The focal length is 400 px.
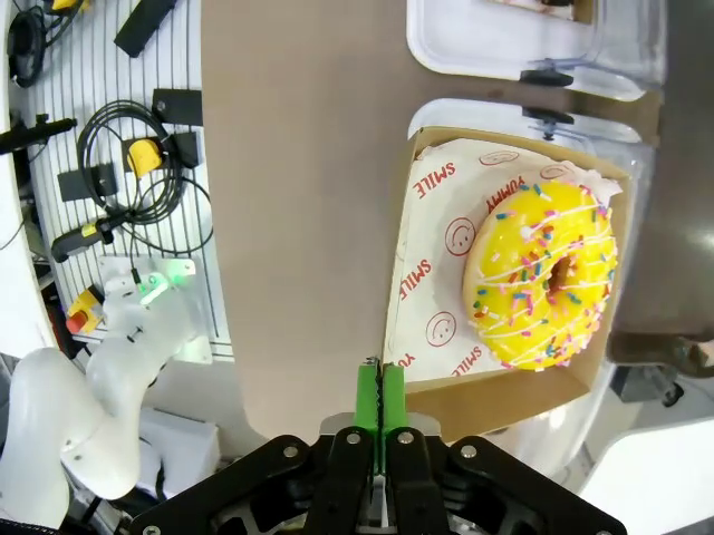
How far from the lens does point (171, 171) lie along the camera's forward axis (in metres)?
0.621

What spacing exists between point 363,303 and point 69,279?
2.193 ft

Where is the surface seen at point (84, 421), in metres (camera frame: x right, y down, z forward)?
(-0.357, 0.189, 0.418)

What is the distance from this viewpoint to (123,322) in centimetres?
60.7

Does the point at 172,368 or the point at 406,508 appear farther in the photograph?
the point at 172,368

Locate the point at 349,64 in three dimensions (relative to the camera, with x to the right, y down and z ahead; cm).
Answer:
(-1.0, -24.5, 42.0)

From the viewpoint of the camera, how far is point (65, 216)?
68.0cm

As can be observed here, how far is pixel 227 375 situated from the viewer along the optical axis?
182.9 centimetres

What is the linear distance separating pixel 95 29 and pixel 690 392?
6.971 ft

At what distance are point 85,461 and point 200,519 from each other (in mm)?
511

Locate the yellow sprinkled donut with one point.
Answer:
(547, 273)

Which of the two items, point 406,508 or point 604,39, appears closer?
point 406,508

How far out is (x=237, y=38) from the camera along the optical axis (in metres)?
0.413

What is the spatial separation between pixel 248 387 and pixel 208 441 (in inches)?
60.64

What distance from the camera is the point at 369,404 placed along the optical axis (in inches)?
4.66

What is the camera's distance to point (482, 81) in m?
0.413

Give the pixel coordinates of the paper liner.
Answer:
(430,256)

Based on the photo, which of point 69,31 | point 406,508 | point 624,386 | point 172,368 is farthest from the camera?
point 172,368

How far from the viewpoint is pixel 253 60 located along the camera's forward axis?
42.4 centimetres
